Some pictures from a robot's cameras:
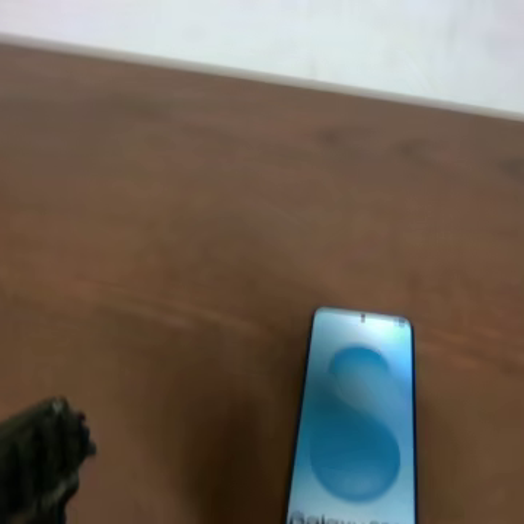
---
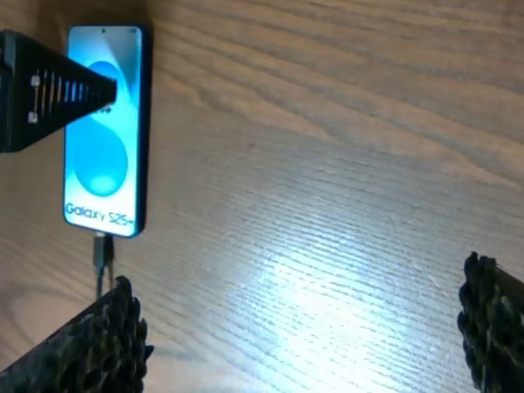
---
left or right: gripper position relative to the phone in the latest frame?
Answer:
right
